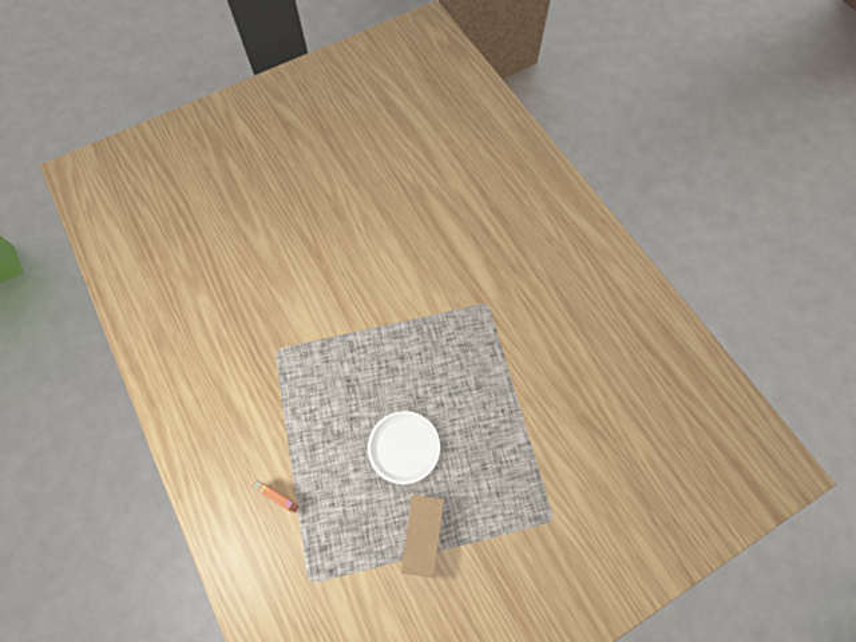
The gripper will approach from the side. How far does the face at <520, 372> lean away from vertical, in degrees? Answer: 90
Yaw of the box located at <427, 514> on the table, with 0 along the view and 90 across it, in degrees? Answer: 9
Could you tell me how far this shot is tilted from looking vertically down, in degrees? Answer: 23
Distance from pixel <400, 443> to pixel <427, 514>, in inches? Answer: 5.5
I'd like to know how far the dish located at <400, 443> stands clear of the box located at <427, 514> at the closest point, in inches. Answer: 0.9
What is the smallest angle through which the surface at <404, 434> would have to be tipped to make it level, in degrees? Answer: 0
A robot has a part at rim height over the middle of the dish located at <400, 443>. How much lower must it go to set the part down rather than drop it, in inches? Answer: 0.6
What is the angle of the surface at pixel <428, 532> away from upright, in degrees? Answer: 90
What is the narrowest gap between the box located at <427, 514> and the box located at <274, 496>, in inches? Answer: 7.7
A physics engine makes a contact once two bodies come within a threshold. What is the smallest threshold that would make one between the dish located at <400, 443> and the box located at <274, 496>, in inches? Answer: 5.6
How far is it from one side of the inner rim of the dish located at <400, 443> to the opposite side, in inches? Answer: 4.7
